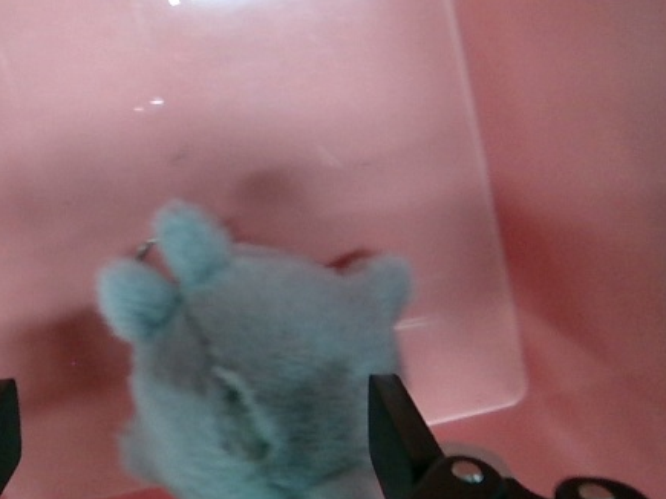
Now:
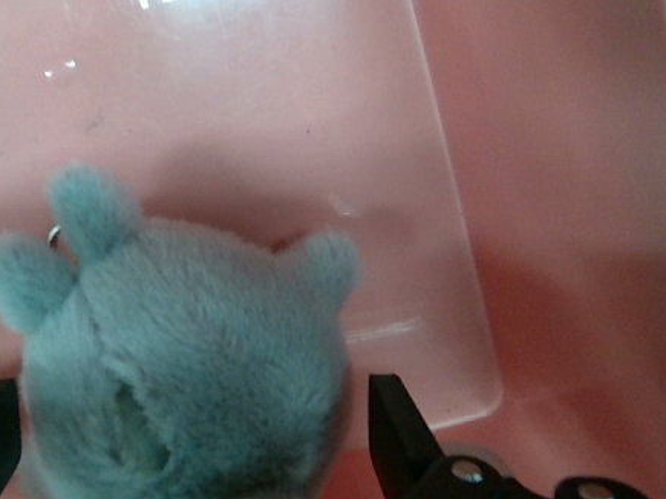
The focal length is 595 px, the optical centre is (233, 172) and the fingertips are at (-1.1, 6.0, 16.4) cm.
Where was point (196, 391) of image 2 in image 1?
[291, 396]
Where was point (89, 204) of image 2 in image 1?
[190, 236]
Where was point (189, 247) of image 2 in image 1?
[276, 275]
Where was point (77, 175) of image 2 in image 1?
[181, 211]
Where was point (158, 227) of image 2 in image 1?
[247, 255]
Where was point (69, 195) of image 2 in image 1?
[172, 229]
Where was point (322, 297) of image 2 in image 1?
[384, 312]
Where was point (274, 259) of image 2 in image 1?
[345, 282]
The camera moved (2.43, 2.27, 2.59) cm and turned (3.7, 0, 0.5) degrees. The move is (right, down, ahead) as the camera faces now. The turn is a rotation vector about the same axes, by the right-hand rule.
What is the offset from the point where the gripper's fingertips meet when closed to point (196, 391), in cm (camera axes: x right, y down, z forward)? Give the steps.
Match in image 1: (291, 396)
Lens distortion: small
With the camera's turn undone = (291, 396) rotated by (-3.7, 0, -0.5) degrees = (295, 440)
Disparity in x = 295 − 196 = 99 px
Pixels from centre = 295 − 233 = 62 px
Depth = (focal length × move right − pixels from centre × move ahead) / disparity = (595 × 2.43 − 62 × 2.59) / 99 = (1445.85 − 160.58) / 99 = 1285.27 / 99 = 13.0 cm
Right of the camera = (x − centre x) × depth / focal length = (196 − 233) × 13.0 / 595 = -0.8 cm
Down from the camera = (y − centre y) × depth / focal length = (391 − 172) × 13.0 / 595 = 4.8 cm
From the fingertips = (right, down, depth) − fingertips = (-0.8, 4.8, 13.0) − (-1.1, 6.0, 16.4) = (0.3, -1.2, -3.4) cm
Between the fingers? maybe
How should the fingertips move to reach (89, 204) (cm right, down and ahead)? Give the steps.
Match in image 1: (190, 236)
Lens distortion: small
With the camera's turn undone = (190, 236) rotated by (-3.7, 0, -0.5) degrees = (190, 276)
Disparity in x = 190 − 89 = 101 px
Pixels from centre = 190 − 233 = -43 px
Depth = (focal length × move right − pixels from centre × move ahead) / disparity = (595 × 2.43 − (-43) × 2.59) / 101 = (1445.85 − (-111.37)) / 101 = 1557.22 / 101 = 15.4 cm
Right of the camera = (x − centre x) × depth / focal length = (89 − 233) × 15.4 / 595 = -3.7 cm
Down from the camera = (y − centre y) × depth / focal length = (204 − 172) × 15.4 / 595 = 0.8 cm
From the fingertips = (right, down, depth) − fingertips = (-3.7, 0.8, 15.4) − (-1.1, 6.0, 16.4) = (-2.6, -5.2, -1.0) cm
Between the fingers? no
